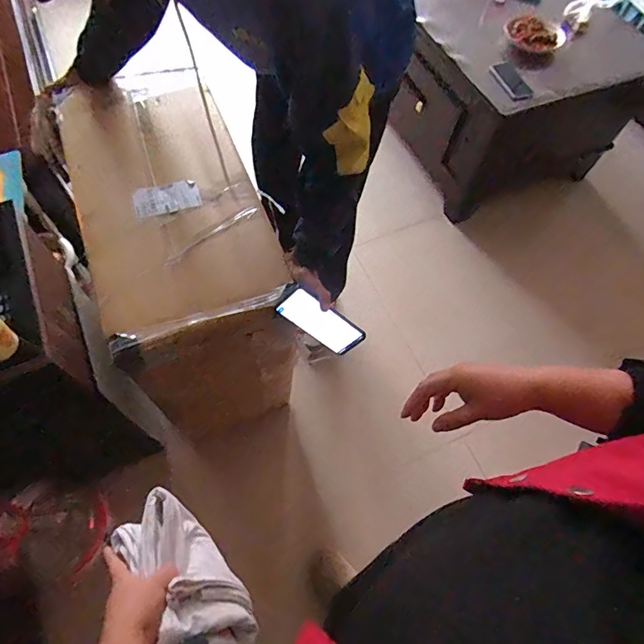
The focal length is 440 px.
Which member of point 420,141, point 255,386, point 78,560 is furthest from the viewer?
point 420,141

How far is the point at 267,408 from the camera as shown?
4.618 feet

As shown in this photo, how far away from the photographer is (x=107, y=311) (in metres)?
0.861

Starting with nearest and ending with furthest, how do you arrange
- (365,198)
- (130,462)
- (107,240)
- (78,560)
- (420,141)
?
(107,240)
(78,560)
(130,462)
(420,141)
(365,198)

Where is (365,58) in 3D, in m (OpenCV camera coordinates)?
(0.081, -0.491, 0.823)

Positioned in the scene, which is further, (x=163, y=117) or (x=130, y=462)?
(x=130, y=462)

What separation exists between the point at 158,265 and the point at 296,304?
30.0 centimetres

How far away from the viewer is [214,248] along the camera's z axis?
76.7 cm

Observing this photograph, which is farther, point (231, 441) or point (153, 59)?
point (231, 441)

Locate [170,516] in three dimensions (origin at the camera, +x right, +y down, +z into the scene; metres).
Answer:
(-0.186, 0.239, 0.544)

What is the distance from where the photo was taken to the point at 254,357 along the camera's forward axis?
1.363 m

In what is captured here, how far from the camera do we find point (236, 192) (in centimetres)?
91.1

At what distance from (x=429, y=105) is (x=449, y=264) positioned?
61.9cm

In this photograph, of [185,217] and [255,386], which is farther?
[255,386]

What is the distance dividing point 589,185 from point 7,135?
2.219 meters

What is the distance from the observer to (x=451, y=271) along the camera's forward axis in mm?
1863

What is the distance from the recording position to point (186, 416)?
1.316 meters

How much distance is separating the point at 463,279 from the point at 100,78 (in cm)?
144.1

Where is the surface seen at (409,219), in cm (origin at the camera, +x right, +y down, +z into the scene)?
(43.5, -51.4, 220.8)

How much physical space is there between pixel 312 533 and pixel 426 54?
162.9cm

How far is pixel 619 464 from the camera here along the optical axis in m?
0.266

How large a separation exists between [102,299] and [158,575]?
0.556 metres

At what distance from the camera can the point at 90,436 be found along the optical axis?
108.1 cm
